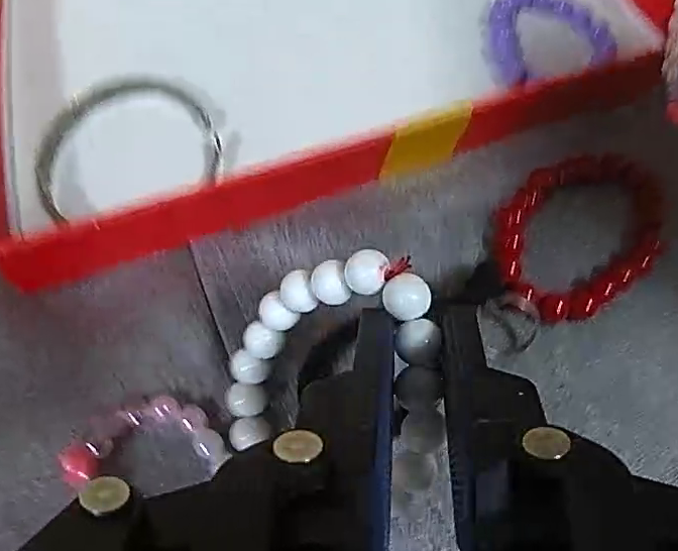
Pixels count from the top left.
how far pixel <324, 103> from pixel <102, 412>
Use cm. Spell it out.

Twelve centimetres.

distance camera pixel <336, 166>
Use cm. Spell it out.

Eighteen centimetres.

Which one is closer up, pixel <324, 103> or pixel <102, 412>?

Pixel <102, 412>.

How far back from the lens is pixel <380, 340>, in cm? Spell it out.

Eleven centimetres.

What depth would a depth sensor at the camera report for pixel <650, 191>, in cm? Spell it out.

Nineteen centimetres.

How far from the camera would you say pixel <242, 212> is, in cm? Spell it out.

Eighteen centimetres.

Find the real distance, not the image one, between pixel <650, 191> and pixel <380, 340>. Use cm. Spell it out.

Thirteen centimetres.

